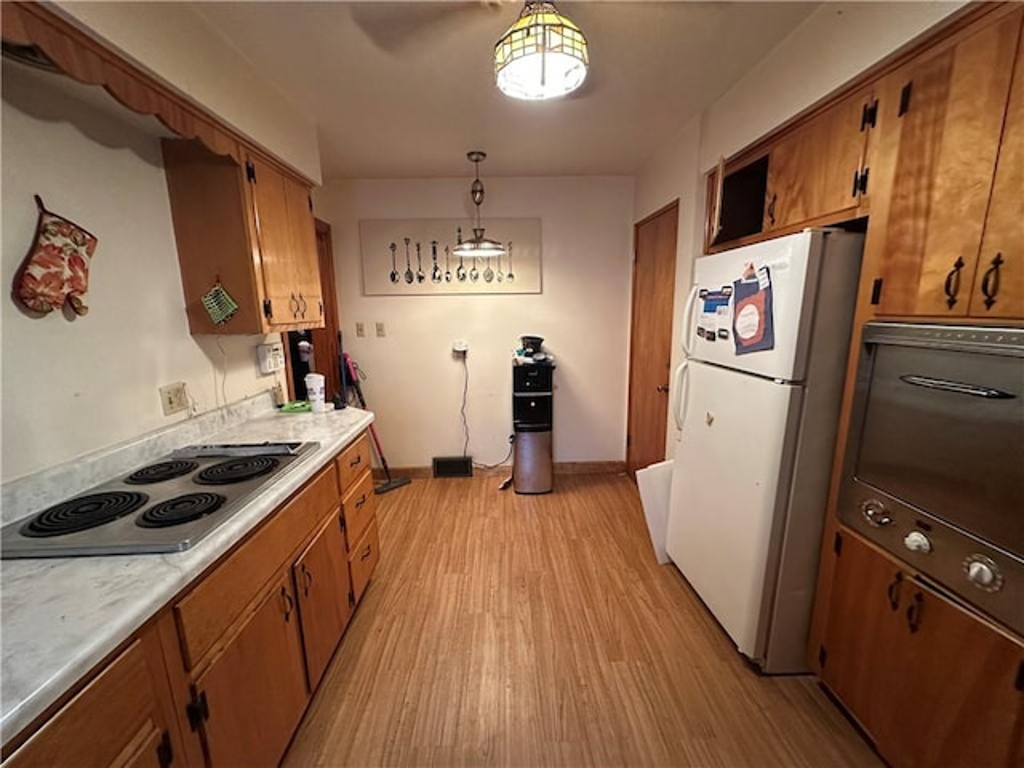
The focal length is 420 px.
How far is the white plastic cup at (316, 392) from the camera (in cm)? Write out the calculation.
Edges: (314, 372), (314, 412)
Actual size ≈ 20.8 cm
Size in the image = 412 - 372 = 40 px
Depth = focal length × actual size / size in the image = 420 × 20.8 / 40 = 218.4 cm
